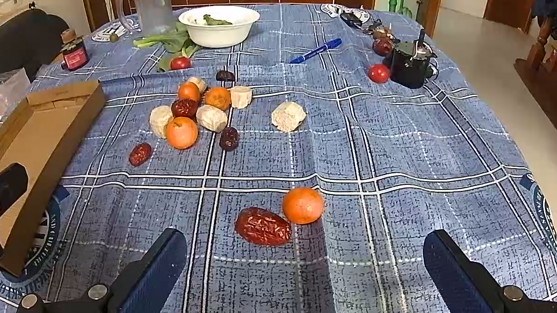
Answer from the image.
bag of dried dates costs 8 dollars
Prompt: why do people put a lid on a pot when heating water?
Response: A lid keeps the heat in, so the water boils faster.

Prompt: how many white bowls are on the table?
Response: There is one white bowl.

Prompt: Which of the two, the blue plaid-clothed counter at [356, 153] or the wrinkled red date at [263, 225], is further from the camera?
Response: The blue plaid-clothed counter

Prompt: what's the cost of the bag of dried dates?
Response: 8 dollars

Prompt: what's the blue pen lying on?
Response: the blue plaid tablecloth

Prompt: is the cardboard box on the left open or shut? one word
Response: Open

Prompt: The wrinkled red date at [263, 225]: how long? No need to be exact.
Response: Approx. 4 cm

